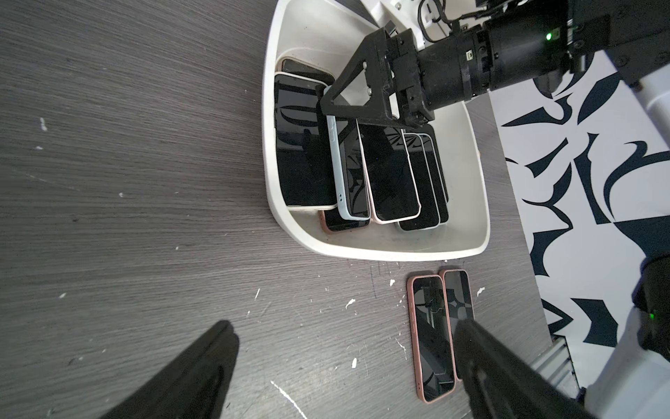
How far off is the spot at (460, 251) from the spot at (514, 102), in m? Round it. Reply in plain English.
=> The distance separating the spot at (514, 102) and the spot at (460, 251) is roughly 0.65 m.
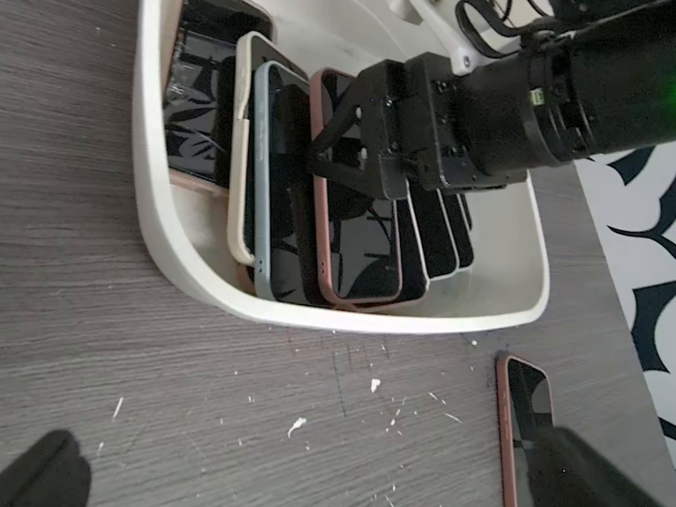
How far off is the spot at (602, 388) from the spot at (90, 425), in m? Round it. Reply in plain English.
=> The distance separating the spot at (90, 425) and the spot at (602, 388) is roughly 0.57 m.
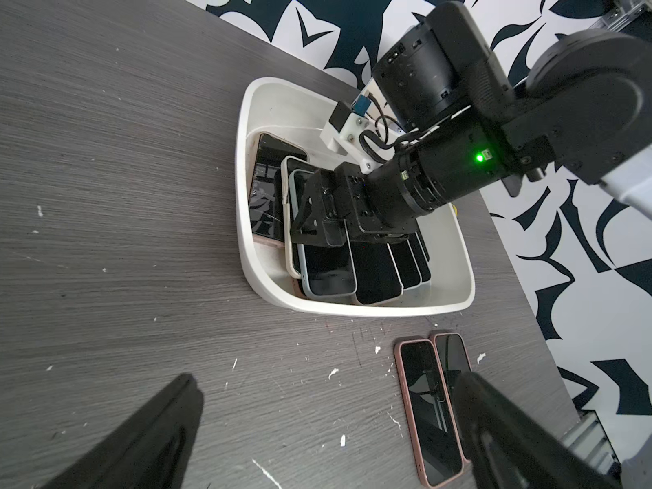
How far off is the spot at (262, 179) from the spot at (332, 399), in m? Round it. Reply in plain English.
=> The distance separating the spot at (332, 399) and the spot at (262, 179) is roughly 0.25 m.
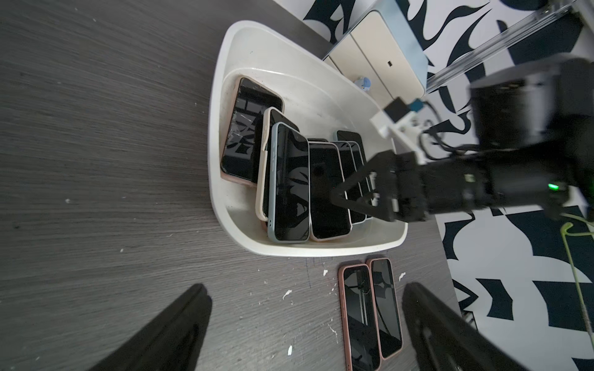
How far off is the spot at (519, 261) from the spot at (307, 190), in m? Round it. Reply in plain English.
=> The distance separating the spot at (307, 190) and the spot at (519, 261) is roughly 0.67 m.
